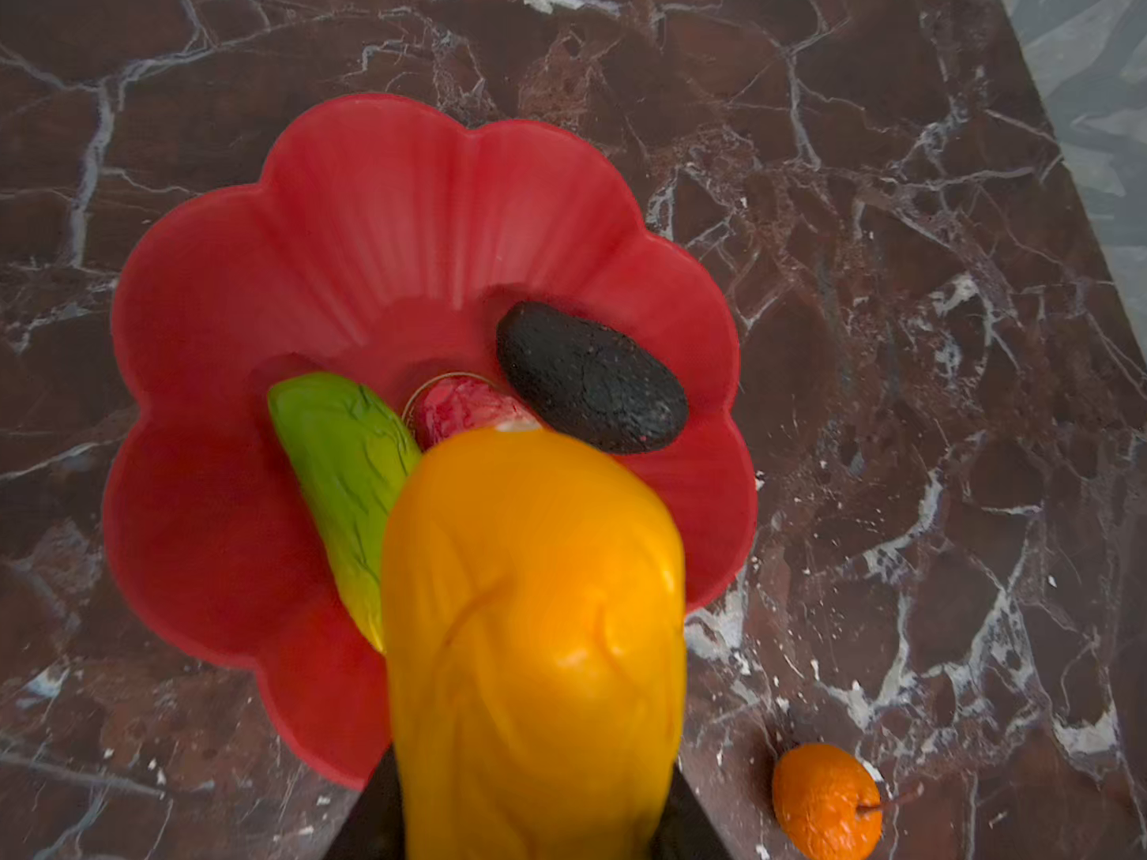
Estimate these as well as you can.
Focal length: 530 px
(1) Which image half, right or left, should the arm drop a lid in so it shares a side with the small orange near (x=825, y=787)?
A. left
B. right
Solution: B
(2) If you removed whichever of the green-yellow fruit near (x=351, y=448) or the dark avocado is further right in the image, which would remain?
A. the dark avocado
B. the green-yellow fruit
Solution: B
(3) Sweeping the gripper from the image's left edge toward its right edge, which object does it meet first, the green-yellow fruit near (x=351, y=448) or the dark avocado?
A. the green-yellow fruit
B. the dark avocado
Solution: A
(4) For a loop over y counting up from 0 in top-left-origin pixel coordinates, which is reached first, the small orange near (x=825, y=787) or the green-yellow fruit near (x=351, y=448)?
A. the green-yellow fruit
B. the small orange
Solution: A
